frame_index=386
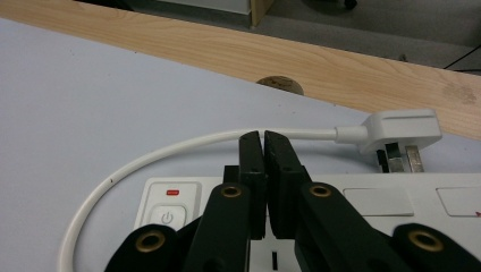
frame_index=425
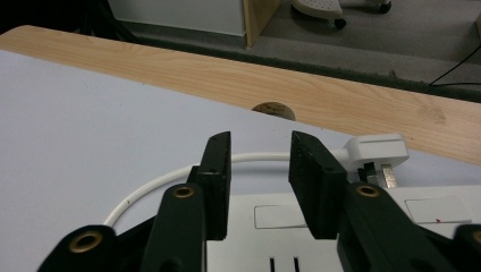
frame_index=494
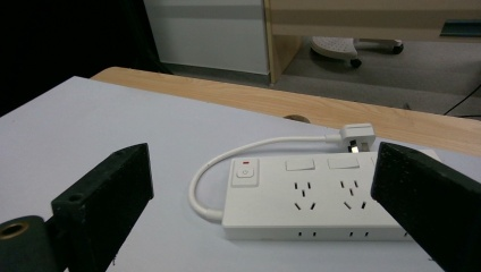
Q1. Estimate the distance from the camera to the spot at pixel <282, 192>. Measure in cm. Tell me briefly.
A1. Approximately 24.2cm.

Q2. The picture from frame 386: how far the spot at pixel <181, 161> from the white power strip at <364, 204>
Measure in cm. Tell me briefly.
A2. About 11.5cm apart.

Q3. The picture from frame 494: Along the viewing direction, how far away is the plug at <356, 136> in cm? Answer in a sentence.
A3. It's about 27.5cm away.

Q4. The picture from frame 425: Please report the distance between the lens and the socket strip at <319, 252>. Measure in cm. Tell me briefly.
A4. 13.2cm or so.

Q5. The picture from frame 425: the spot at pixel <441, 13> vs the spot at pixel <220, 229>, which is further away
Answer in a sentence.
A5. I'd go with the spot at pixel <441, 13>.

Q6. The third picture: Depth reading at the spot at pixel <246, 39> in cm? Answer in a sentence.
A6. The depth is 151.8cm.

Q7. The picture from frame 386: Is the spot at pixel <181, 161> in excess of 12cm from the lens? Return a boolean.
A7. True

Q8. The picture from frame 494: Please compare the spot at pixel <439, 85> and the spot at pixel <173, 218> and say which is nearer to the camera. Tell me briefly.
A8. The spot at pixel <173, 218>, I think.

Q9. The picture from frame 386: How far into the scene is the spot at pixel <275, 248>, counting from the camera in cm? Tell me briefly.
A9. Roughly 11.1cm from the viewpoint.

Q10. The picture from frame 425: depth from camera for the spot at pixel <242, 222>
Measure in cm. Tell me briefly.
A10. About 14.6cm.

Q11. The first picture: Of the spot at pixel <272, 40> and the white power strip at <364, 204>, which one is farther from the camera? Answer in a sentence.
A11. The spot at pixel <272, 40>, it's more distant.

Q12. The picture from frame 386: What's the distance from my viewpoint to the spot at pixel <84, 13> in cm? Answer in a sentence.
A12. The spot at pixel <84, 13> sits about 36.7cm away.

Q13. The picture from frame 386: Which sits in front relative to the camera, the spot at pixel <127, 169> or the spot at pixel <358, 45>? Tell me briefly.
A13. The spot at pixel <127, 169>, by the look of it.

